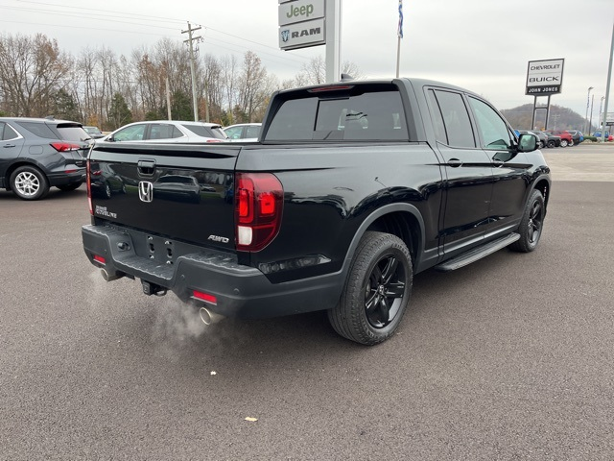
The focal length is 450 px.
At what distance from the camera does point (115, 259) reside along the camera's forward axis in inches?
121

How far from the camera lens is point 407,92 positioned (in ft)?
11.7

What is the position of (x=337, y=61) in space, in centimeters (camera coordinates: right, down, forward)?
(80, -444, 1182)

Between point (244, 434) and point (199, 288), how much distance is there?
0.79 m

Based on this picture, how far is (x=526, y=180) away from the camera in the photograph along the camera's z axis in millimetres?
5055

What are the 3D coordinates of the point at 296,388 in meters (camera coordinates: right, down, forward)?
(-0.06, 0.95, 2.69)

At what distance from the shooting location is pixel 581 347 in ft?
10.3

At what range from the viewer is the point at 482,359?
2.99 metres

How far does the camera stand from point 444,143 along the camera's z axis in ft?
12.2

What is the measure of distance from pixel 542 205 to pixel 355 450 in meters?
4.79

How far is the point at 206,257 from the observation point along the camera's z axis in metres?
2.56

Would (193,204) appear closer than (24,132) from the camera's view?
Yes

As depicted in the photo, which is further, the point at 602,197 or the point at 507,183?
the point at 602,197

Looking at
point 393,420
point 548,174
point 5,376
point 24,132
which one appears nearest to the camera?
point 393,420

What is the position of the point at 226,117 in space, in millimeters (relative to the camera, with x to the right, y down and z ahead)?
(-10467, -14729, 58562)

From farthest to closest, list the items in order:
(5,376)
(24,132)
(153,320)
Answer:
(24,132) > (153,320) > (5,376)

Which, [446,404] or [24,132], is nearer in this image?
[446,404]

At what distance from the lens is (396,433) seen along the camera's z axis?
2.28 metres

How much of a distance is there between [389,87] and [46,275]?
3.95 metres

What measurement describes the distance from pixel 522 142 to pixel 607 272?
1691 millimetres

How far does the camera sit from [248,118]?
214 feet

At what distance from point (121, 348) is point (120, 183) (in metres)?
1.16

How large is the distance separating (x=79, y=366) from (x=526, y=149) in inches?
178
